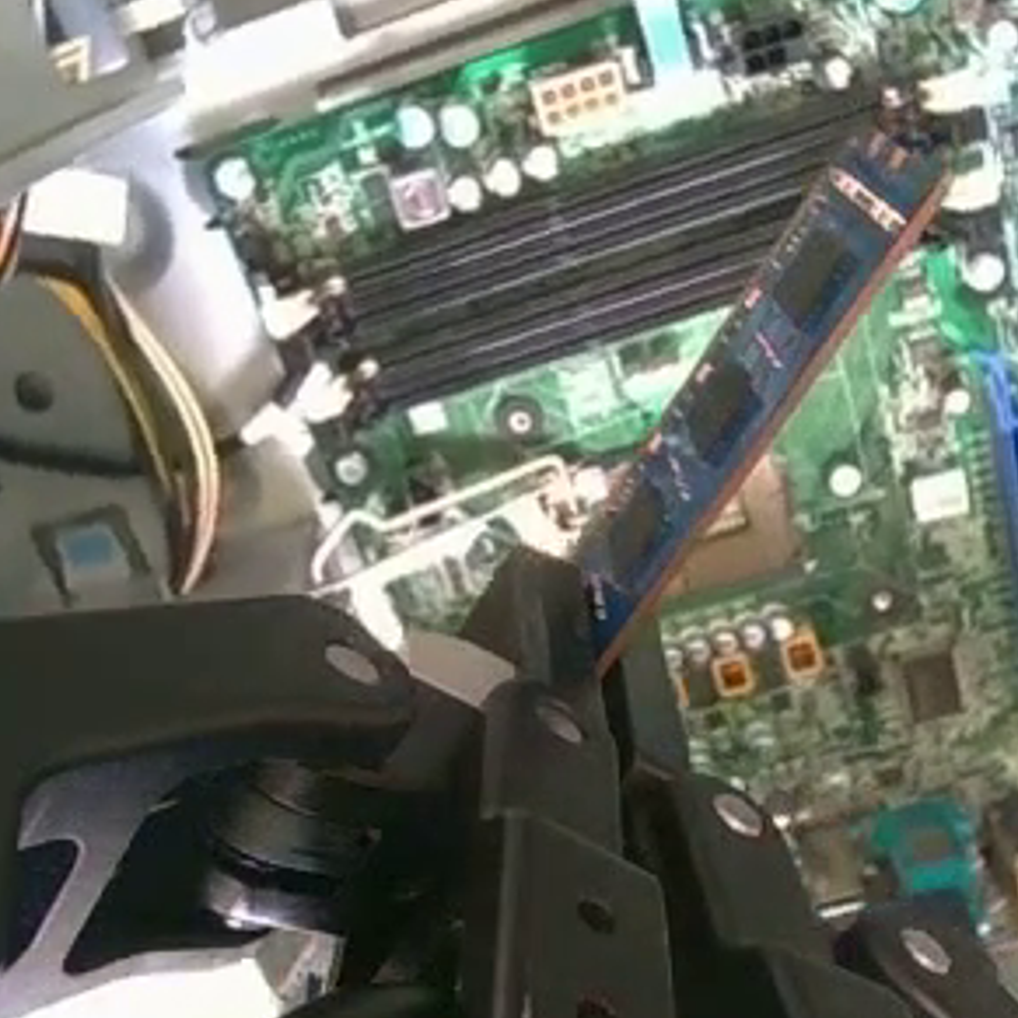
What size is the ram along its longest edge?
(a) 5.3 cm (b) 8.5 cm (c) 21.3 cm (d) 13.4 cm
Answer:
a
Guess how far the ram is from the lens.
(a) 13.8 cm (b) 33.6 cm (c) 21.5 cm
Answer:
a
